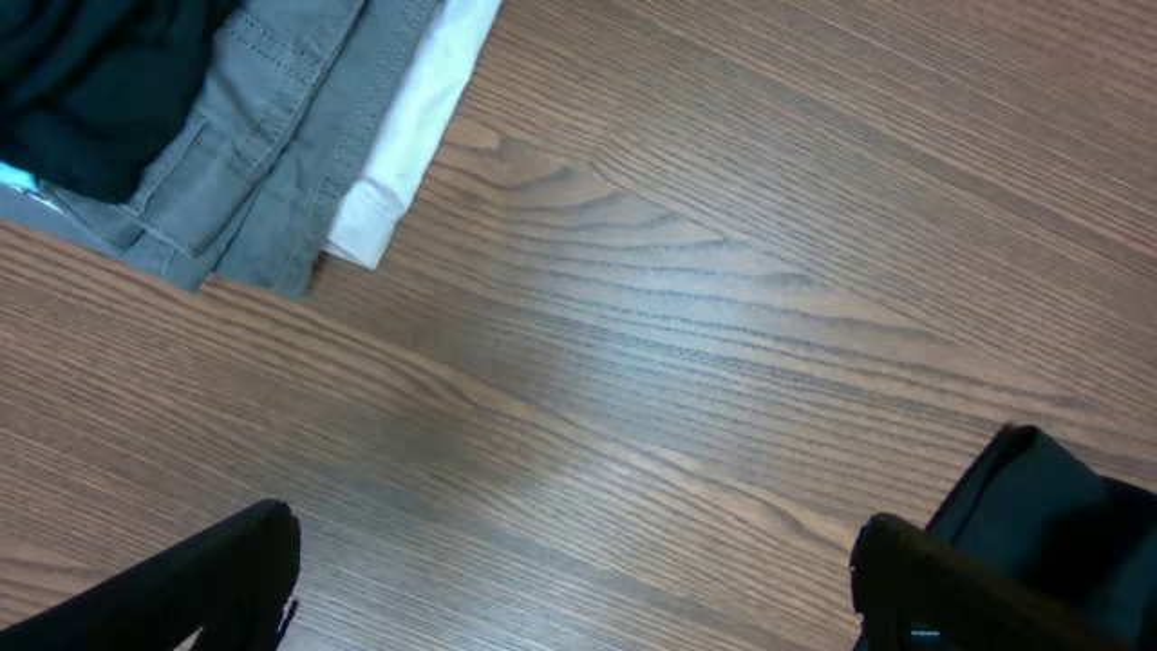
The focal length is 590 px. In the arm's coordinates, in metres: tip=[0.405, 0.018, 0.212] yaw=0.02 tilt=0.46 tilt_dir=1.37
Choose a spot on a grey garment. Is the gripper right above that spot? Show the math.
Grey garment: pixel (230, 210)
Where the gripper would land: (533, 386)
Offset right in the picture ≈ -0.126 m
Offset up in the picture ≈ 0.079 m
Picture right, in the arm's axes = (cos(yaw), sin(yaw)) = (cos(0.02), sin(0.02)) = (1.000, 0.020)
Picture up, in the arm's axes = (-sin(yaw), cos(yaw)) = (-0.020, 1.000)
Move = offset right * picture right + offset up * picture up = -0.126 * (1.000, 0.020) + 0.079 * (-0.020, 1.000) = (-0.128, 0.076) m
Goal = tip + move = (0.405, 0.018) + (-0.128, 0.076) = (0.277, 0.094) m
Length of the move = sqrt((-0.128)^2 + 0.076^2) = 0.149 m
Lined up (within 0.02 m)? 0.149 >= 0.02, so no
